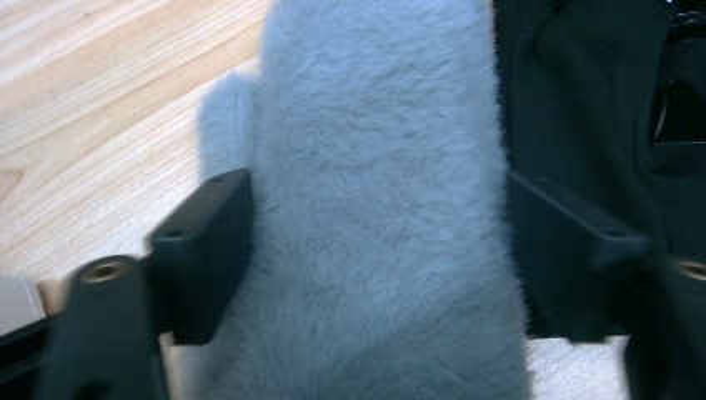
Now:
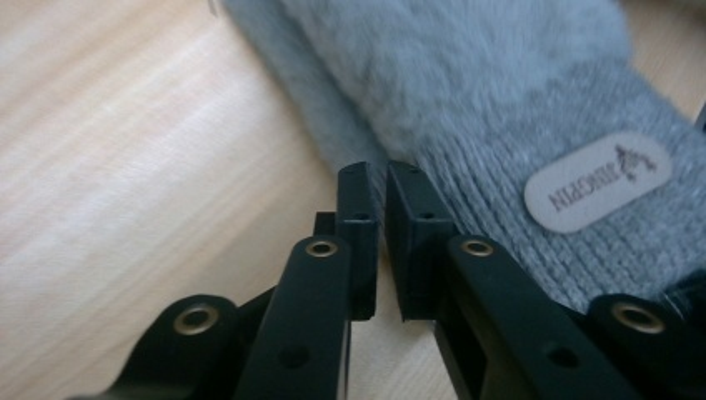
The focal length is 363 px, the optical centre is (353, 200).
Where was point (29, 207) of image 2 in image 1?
out of view
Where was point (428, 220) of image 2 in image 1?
on the gripper
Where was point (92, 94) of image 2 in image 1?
out of view
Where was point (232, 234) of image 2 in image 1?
out of view
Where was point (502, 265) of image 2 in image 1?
on the gripper
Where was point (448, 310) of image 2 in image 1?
on the gripper
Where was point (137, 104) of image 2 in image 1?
out of view
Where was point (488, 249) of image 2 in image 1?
on the gripper
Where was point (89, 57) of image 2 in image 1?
out of view
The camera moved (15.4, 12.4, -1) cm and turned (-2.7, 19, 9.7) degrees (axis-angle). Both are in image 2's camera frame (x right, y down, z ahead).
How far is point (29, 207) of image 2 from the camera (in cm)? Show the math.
Match in image 1: out of view, so can't triangulate
Depth by eye ≈ 11.5 cm
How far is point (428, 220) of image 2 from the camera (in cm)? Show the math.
Match in image 1: it moves with the camera, so can't triangulate
Depth by eye ≈ 7.9 cm
